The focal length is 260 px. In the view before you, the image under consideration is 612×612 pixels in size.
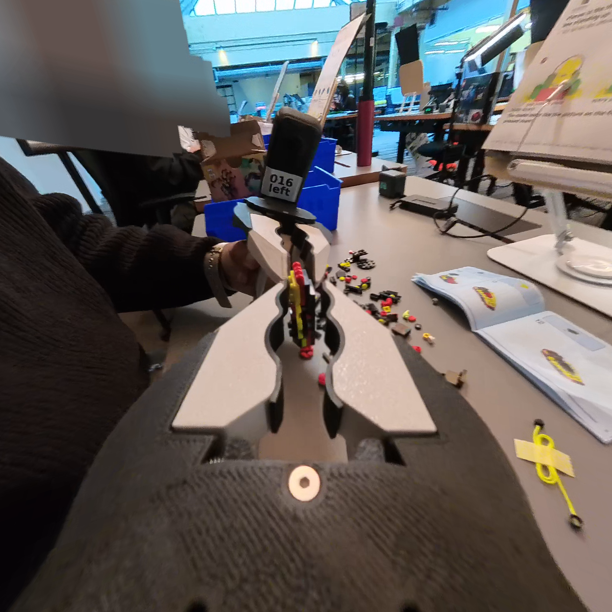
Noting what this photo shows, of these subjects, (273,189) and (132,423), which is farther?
(273,189)

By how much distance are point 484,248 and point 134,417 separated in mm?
551

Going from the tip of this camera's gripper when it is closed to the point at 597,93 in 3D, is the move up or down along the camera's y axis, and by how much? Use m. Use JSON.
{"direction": "up", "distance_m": 0.217}

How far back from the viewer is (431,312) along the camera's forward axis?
1.115 ft

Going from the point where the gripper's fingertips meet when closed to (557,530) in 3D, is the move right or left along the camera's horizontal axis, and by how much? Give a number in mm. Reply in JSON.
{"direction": "right", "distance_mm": 160}

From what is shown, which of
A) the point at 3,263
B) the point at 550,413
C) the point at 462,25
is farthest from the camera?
the point at 462,25

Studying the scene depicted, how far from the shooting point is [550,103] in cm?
31.8

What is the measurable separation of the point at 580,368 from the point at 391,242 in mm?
341

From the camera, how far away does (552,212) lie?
14.92 inches

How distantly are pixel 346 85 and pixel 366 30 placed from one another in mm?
4102

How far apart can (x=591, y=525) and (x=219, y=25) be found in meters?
7.523

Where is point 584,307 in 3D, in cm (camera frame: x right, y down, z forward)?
(34.6, 0.1, 31.8)

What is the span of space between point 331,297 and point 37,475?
0.207m

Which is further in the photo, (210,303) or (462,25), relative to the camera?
(462,25)

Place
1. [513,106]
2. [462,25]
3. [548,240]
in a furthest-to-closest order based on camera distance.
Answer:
1. [462,25]
2. [548,240]
3. [513,106]

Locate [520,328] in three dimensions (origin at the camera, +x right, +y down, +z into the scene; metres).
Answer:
(0.246, 0.025, 0.295)

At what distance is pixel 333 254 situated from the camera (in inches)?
19.71

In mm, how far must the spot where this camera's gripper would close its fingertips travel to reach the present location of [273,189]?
168

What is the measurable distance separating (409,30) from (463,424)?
125.19 inches

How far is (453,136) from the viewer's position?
2.024 meters

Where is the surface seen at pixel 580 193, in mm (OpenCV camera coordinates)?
(312, -128, 292)

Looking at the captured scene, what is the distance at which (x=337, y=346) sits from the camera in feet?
0.331

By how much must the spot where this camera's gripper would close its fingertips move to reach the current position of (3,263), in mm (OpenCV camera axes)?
(-227, -17, 40)

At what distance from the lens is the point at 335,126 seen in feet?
13.261

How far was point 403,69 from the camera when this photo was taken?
7.645ft

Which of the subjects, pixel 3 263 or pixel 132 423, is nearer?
pixel 132 423

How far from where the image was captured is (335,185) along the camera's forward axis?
0.566 meters
